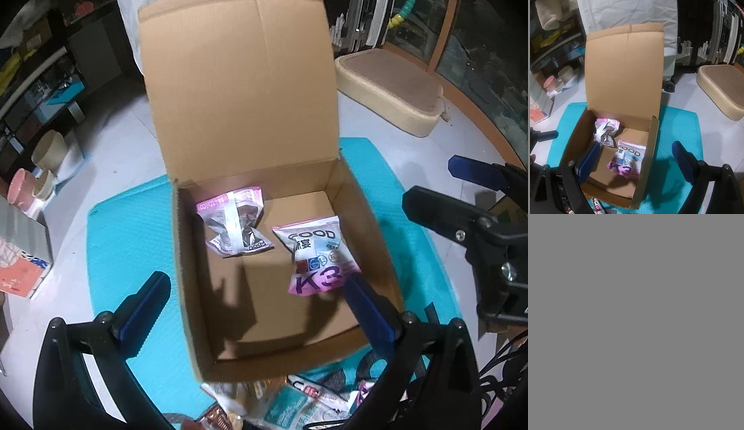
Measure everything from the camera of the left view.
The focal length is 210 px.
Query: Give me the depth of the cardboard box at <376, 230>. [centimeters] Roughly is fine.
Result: Maybe 20 centimeters.
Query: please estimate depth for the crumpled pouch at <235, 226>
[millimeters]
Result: About 264 millimeters.
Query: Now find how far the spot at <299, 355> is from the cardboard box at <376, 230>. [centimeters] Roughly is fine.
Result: Approximately 17 centimeters.
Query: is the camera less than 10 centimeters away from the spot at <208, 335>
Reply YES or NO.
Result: NO
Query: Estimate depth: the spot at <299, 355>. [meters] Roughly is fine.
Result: Maybe 0.20 meters.
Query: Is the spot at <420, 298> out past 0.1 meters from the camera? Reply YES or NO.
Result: YES
